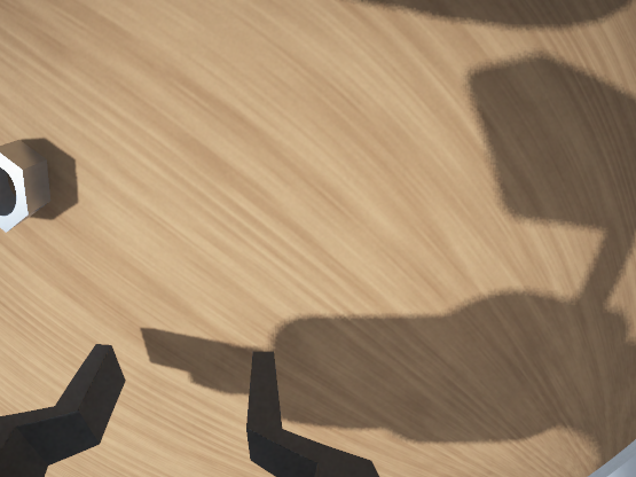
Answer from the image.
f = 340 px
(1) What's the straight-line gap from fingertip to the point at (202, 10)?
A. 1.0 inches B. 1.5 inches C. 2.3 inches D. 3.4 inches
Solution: D
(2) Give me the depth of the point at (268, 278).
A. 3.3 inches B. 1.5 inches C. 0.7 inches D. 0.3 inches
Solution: A
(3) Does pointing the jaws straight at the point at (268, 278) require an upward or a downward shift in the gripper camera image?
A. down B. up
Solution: B
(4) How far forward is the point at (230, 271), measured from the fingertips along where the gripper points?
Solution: 0.4 inches
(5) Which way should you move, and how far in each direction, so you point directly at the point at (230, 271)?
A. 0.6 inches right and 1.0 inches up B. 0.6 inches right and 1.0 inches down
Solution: A
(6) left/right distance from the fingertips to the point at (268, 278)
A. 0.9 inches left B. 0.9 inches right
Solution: B
